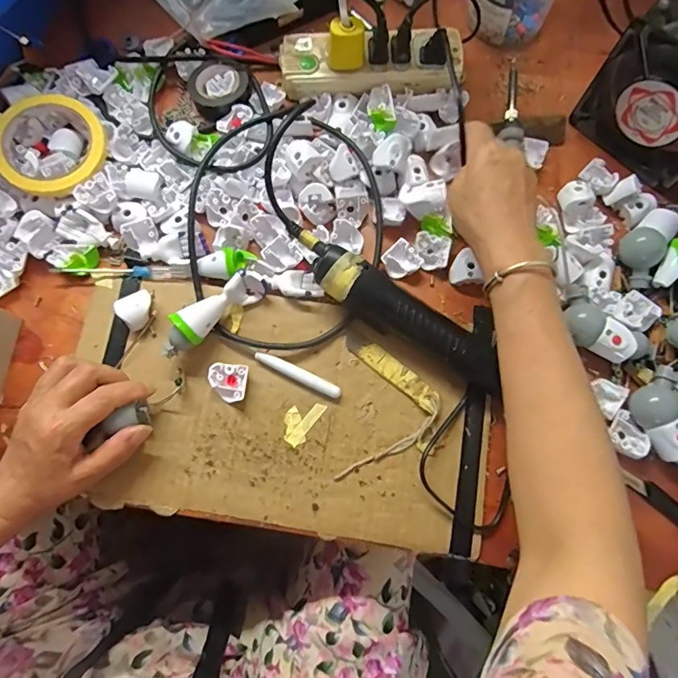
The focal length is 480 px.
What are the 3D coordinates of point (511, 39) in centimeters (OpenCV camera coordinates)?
(18.4, -31.9, 50.6)

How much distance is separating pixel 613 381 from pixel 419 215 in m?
0.23

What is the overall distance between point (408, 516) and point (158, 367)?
250 millimetres

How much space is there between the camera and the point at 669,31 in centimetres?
38.1

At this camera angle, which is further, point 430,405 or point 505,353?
point 430,405

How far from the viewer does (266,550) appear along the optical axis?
2.055ft

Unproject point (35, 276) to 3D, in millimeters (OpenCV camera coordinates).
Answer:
(-282, -58, 441)

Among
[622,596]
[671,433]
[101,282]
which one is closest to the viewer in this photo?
[622,596]

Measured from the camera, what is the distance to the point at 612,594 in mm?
246

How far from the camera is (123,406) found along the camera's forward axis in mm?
373

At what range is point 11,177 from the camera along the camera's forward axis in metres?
0.44

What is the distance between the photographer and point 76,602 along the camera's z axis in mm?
454

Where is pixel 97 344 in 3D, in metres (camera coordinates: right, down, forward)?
(-0.214, 0.005, 0.423)

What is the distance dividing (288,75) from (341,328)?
0.841ft

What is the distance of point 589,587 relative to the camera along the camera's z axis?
248 millimetres

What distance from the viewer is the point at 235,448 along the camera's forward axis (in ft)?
1.32

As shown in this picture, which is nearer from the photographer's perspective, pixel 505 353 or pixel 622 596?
pixel 622 596

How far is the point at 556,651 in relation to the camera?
21.9 cm

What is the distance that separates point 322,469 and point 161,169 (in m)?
0.32

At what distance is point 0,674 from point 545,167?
662 millimetres

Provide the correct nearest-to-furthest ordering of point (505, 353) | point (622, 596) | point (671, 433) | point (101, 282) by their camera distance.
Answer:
1. point (622, 596)
2. point (505, 353)
3. point (671, 433)
4. point (101, 282)

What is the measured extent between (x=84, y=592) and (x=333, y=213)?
1.442 feet

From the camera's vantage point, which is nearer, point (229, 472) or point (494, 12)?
point (229, 472)
